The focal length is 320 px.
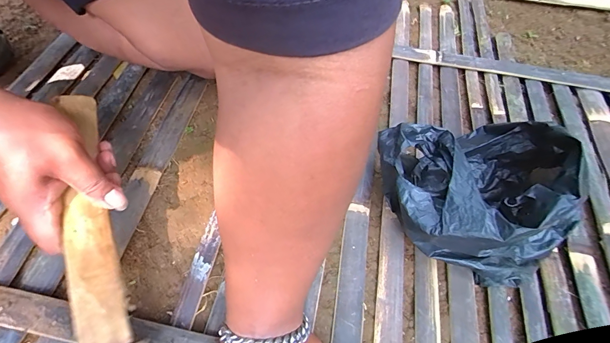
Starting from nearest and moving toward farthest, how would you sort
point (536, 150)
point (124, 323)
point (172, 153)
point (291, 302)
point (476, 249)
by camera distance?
point (291, 302) → point (124, 323) → point (476, 249) → point (536, 150) → point (172, 153)

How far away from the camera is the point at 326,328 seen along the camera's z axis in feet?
1.02

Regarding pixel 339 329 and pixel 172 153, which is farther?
pixel 172 153

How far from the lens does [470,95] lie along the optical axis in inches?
19.13

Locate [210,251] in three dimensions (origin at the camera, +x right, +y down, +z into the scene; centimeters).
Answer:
(-9.9, 8.4, 33.7)

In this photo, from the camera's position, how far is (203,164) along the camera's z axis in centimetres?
40.4

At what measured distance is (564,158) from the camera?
31.3cm

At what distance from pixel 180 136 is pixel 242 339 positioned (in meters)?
0.27

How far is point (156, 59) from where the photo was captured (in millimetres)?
387

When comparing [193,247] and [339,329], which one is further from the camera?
[193,247]

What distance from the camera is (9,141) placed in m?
0.24

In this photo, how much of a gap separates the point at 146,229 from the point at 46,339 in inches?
4.79

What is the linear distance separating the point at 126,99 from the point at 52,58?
13.7 centimetres

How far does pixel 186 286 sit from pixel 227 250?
0.473ft

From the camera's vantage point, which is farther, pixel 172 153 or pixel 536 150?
pixel 172 153

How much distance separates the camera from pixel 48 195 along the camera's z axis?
0.25 m

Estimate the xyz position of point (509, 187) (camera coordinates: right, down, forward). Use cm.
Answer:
(23.3, 1.8, 36.6)

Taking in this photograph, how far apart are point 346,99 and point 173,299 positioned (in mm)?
281

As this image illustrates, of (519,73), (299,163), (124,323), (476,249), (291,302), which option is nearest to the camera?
(299,163)

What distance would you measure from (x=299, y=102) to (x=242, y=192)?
6.2cm

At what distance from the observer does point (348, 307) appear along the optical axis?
317 mm

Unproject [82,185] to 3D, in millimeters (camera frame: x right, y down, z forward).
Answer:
(-185, 12, 267)

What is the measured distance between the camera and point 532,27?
24.65 inches
